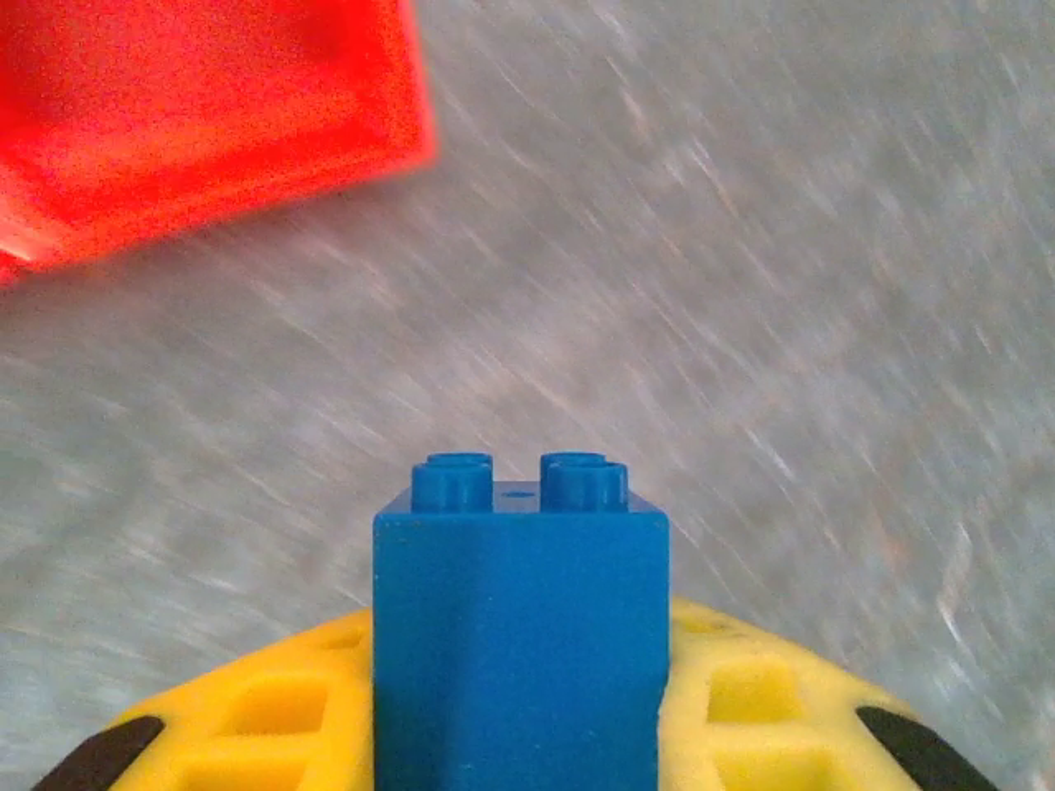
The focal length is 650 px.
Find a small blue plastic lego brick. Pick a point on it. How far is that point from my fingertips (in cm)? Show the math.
Where the fingertips would meet: at (527, 637), depth ≈ 9.4 cm
Small blue plastic lego brick: at (521, 594), depth ≈ 6.7 cm
Ahead = object depth - fingertip depth = 6.7 - 9.4 = -2.7 cm
Right of the fingertips ≈ -0.1 cm
Down from the fingertips ≈ -1.4 cm
Straight-line distance = √(ahead² + right² + down²) = √((-2.7)² + (-0.1)² + (-1.4)²) = 3.0 cm
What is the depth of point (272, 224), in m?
0.216
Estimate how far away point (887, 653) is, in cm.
22.3
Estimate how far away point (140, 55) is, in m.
0.218
